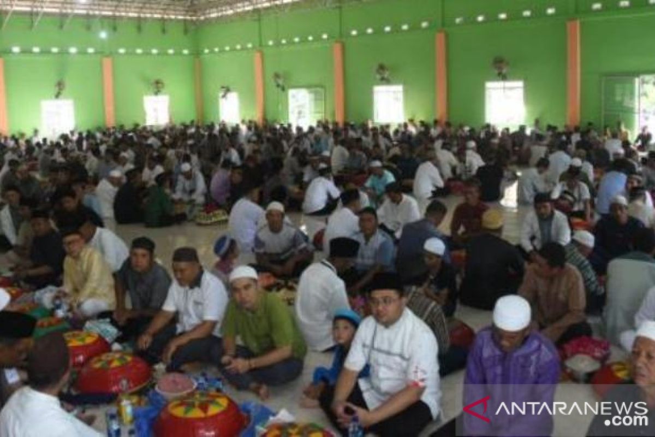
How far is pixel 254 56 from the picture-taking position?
2891cm

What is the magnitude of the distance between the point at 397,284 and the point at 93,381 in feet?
7.84

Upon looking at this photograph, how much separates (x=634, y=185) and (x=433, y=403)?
5938 mm

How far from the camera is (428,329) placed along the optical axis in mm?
4383

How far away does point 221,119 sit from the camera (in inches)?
1220

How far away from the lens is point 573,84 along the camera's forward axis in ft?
62.3

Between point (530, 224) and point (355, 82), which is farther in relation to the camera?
point (355, 82)

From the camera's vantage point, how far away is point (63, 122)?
2748 cm

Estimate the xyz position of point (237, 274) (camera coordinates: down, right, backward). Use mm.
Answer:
(384, -620, -5113)

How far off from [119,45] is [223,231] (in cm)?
1947

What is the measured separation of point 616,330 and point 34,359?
438 cm

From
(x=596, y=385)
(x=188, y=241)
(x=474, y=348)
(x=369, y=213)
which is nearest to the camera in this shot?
(x=474, y=348)

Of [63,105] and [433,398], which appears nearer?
[433,398]

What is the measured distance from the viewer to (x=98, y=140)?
72.8 ft

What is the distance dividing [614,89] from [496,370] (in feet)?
53.1

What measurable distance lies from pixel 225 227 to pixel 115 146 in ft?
22.3

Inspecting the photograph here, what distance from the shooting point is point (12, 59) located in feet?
84.7

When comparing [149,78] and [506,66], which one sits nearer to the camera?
[506,66]

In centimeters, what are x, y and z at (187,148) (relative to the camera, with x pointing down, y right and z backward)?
(-178, -355, -1888)

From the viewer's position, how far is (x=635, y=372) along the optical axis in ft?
12.1

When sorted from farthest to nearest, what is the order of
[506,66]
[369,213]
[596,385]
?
[506,66], [369,213], [596,385]

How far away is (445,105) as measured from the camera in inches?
877

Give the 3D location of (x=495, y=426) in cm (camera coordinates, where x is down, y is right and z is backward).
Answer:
(107, 87, -385)
